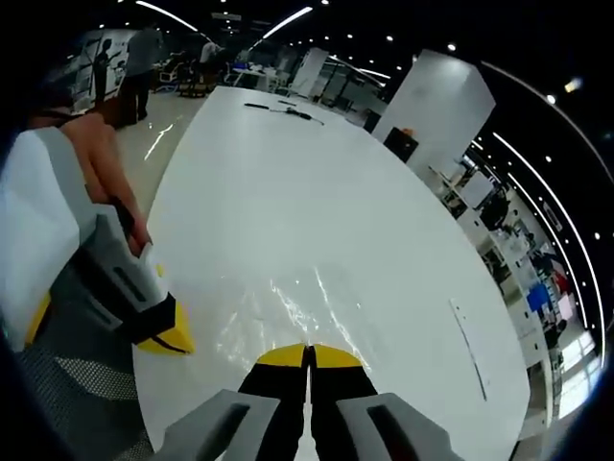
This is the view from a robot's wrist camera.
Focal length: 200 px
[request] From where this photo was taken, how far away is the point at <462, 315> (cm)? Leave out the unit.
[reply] 39.1
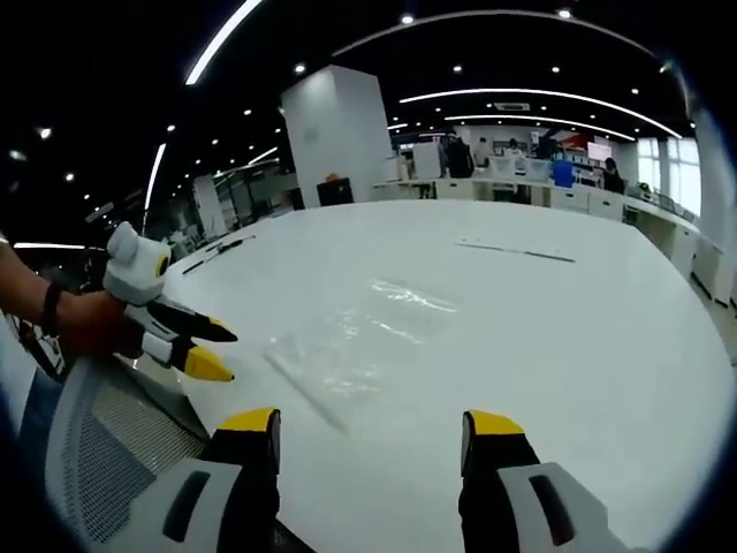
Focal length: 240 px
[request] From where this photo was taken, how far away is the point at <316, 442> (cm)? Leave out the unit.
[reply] 18.3
